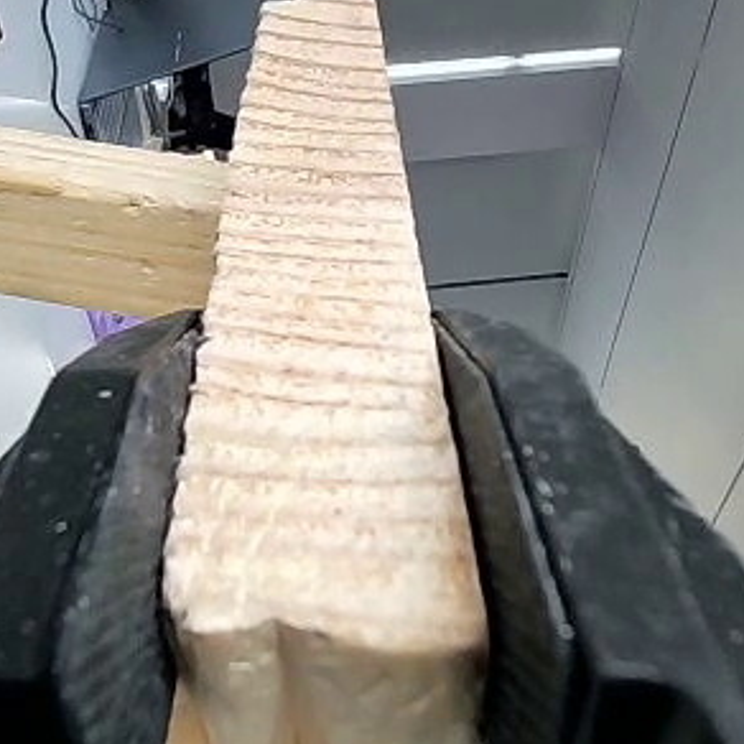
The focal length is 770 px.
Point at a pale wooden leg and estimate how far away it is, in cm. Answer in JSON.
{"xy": [317, 579], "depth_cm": 6.6}
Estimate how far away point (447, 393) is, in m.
0.08
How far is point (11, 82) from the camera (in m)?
0.68
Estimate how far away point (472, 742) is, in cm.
6.5
